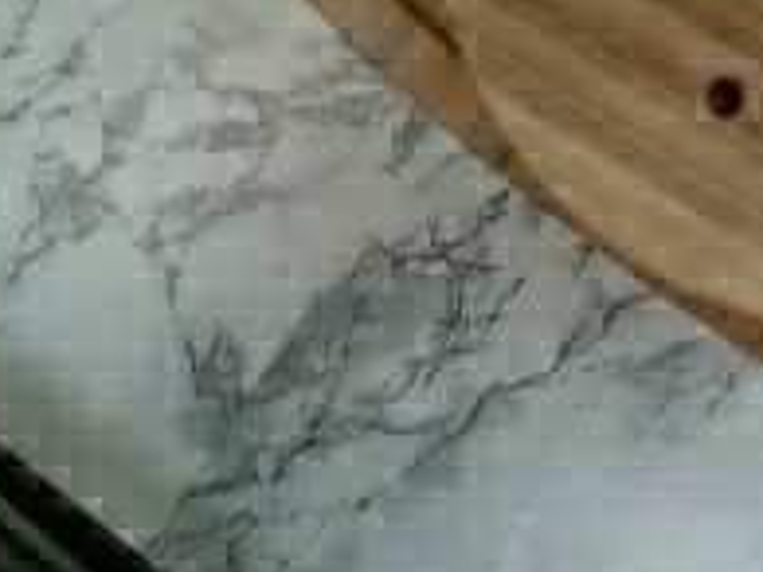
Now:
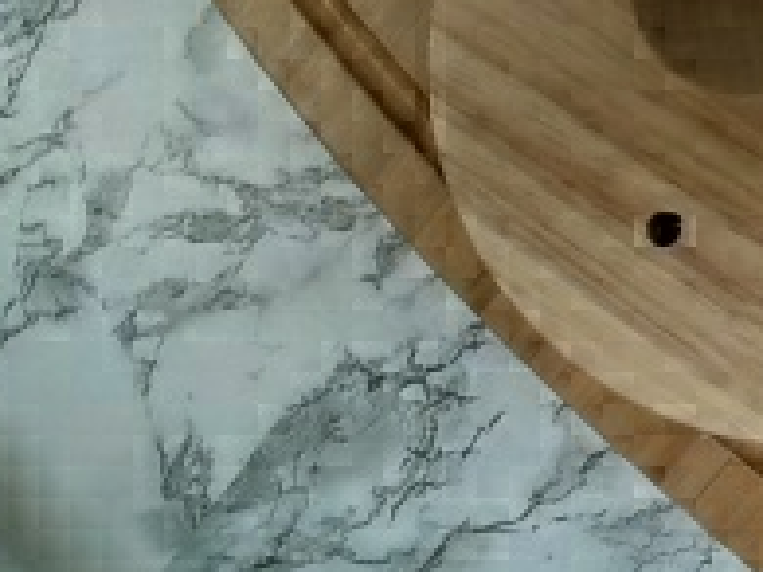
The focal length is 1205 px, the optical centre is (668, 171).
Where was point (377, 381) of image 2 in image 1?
[402, 262]
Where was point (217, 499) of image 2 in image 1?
[250, 391]
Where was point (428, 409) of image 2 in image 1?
[453, 281]
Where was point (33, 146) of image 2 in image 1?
[44, 79]
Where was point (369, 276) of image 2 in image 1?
[386, 165]
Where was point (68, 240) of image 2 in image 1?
[85, 163]
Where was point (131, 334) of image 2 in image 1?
[153, 245]
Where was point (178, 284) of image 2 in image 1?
[198, 192]
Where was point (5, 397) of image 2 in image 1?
[29, 319]
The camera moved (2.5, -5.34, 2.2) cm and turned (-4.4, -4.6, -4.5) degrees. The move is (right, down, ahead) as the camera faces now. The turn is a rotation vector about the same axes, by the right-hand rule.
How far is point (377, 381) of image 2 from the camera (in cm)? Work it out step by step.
In image 1: (402, 262)
Lens distortion: small
Corrected for the turn = (402, 262) rotated by (4.4, 4.6, 4.5) degrees = (500, 152)
Shift in y = 152 − 381 = -229 px
Pixels from centre = 152 − 171 = -19 px
Depth = (focal length × move down − pixels from centre × move ahead) ÷ shift = (1205 × (-5.34) − (-19) × 2.2) ÷ (-229) = (-6434.7 − (-41.8)) ÷ (-229) = -6392.9 ÷ (-229) = 27.9 cm
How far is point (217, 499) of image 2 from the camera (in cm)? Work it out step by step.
In image 1: (250, 391)
Lens distortion: small
Corrected for the turn = (250, 391) rotated by (4.4, 4.6, 4.5) degrees = (347, 264)
Shift in y = 264 − 499 = -235 px
Pixels from centre = 264 − 171 = 93 px
Depth = (focal length × move down − pixels from centre × move ahead) ÷ shift = (1205 × (-5.34) − 93 × 2.2) ÷ (-235) = (-6434.7 − 204.6) ÷ (-235) = -6639.3 ÷ (-235) = 28.3 cm
